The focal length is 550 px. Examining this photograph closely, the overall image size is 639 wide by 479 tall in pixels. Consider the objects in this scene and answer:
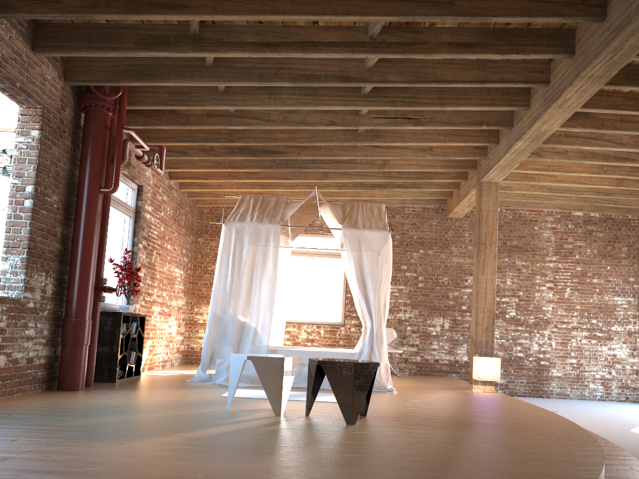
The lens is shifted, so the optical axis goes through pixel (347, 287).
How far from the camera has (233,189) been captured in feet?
31.6

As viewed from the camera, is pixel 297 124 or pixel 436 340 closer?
pixel 297 124

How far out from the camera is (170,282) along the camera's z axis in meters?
9.39

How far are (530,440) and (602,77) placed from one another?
3.28m

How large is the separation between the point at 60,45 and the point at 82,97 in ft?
2.75

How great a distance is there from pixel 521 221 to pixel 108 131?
25.9 feet

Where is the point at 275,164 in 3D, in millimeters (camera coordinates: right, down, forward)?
(-1110, -1886, 8496)

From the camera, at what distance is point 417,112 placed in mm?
6791

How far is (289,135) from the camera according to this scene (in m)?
7.34

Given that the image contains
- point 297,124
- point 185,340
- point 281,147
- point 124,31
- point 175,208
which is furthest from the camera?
point 185,340

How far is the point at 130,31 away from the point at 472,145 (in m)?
4.83

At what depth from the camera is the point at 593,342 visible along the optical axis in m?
10.8

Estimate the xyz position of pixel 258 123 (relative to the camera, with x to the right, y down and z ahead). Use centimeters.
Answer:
(-110, -200, 674)

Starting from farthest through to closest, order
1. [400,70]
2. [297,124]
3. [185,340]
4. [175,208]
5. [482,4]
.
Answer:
[185,340] > [175,208] > [297,124] > [400,70] > [482,4]

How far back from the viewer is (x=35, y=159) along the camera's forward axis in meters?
5.14

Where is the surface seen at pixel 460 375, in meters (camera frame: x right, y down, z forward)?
(2.20, 1.72, 10.66)

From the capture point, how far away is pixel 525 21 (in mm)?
4514

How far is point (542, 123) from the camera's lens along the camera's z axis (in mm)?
6038

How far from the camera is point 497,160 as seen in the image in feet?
24.5

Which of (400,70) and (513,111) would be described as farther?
(513,111)

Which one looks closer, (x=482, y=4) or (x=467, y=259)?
(x=482, y=4)

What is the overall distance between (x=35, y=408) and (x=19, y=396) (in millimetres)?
837

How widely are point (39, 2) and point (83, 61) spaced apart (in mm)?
1195
